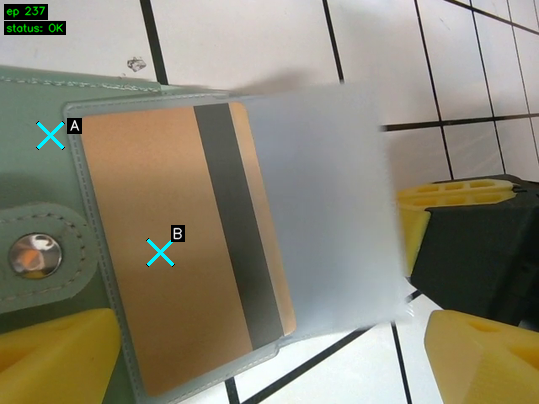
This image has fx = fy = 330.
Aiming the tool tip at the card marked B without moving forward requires 0.035 m to the left and 0.013 m up.
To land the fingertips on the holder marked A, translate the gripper 0.066 m to the left, 0.047 m up and 0.027 m forward.
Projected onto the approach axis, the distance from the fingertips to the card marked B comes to 0.016 m.
